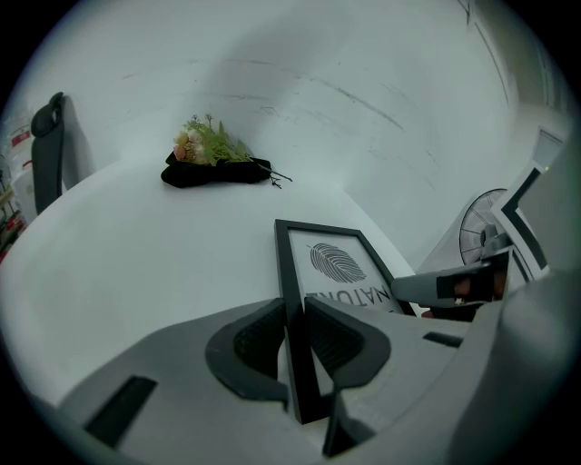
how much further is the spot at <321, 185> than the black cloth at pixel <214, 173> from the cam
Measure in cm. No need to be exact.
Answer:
19
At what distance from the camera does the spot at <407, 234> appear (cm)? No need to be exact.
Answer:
76
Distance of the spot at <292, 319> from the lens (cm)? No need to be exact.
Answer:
11
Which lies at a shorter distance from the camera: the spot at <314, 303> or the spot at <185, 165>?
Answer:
spot at <314, 303>
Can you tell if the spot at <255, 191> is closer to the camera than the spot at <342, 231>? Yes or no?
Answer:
no
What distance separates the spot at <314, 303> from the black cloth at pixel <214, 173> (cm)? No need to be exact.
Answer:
32
